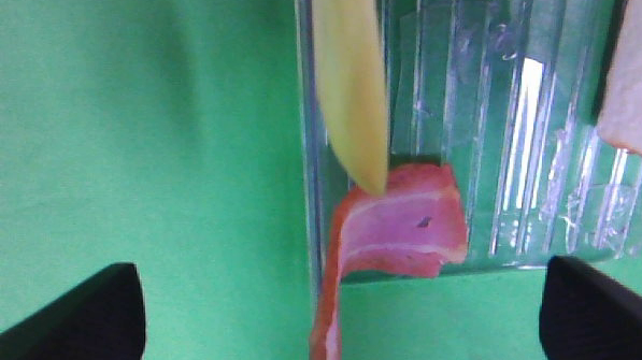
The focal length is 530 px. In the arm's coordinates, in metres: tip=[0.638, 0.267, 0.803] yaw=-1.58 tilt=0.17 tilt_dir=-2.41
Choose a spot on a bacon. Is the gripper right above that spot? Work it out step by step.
Bacon: at (407, 232)
Where the gripper would land: (316, 156)
Error right in the picture ≈ 0.033 m
Error up in the picture ≈ -0.032 m
Picture right, in the arm's axes = (cos(yaw), sin(yaw)) = (cos(-1.58), sin(-1.58)) = (-0.009, -1.000)
Picture up, in the arm's axes = (-sin(yaw), cos(yaw)) = (1.000, -0.009)
Move = error right * picture right + error up * picture up = 0.033 * (-0.009, -1.000) + (-0.032) * (1.000, -0.009) = (-0.032, -0.033) m
New position = tip + move = (0.638, 0.267) + (-0.032, -0.033) = (0.606, 0.234) m
Distance to move = sqrt((-0.032)^2 + (-0.033)^2) = 0.046 m
Lined up (within 0.02 m)? 0.046 >= 0.02, so no
